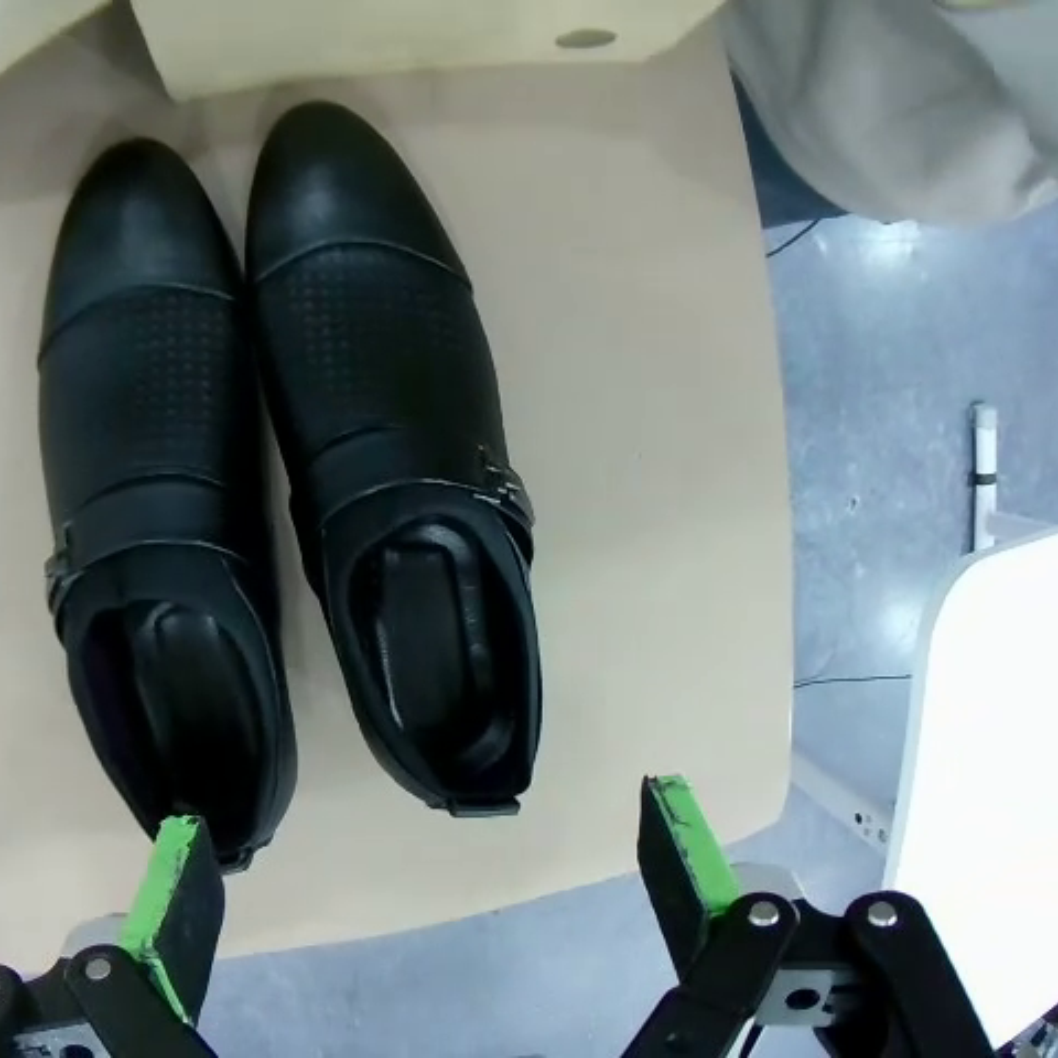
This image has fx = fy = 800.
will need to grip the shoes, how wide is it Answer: 7.8 cm
